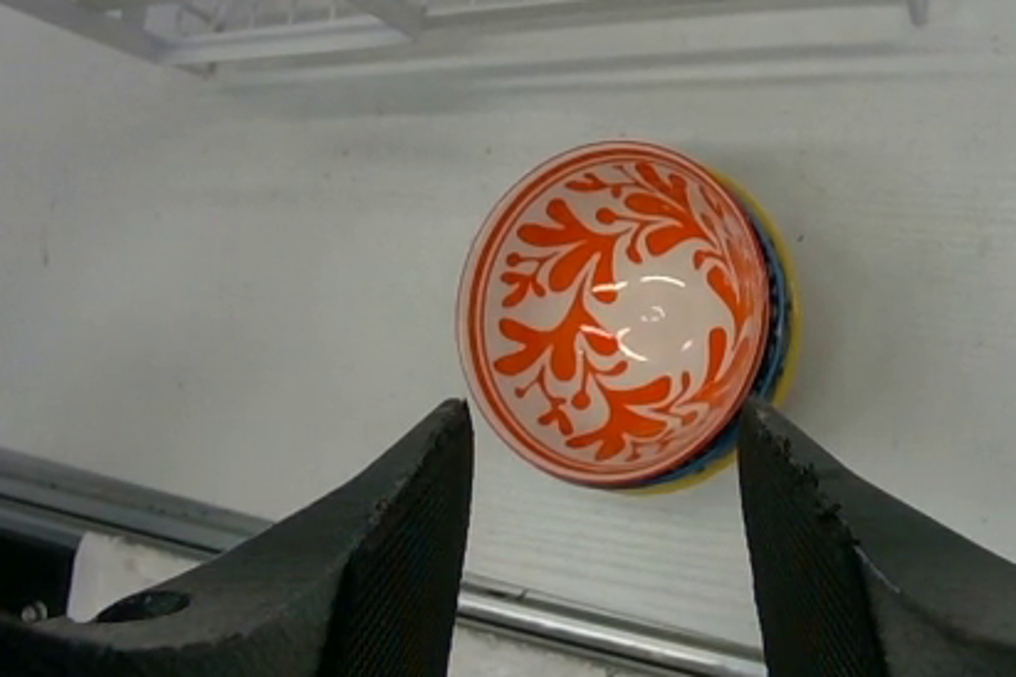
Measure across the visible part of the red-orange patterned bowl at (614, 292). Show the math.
Physical span ≈ 11.4 cm
Opposite edges: (558, 476), (667, 150)
Span in the image = sqrt((667 - 558)^2 + (476 - 150)^2) = 344 px
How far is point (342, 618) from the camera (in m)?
0.077
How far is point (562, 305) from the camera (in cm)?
36.8
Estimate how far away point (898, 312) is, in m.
0.364
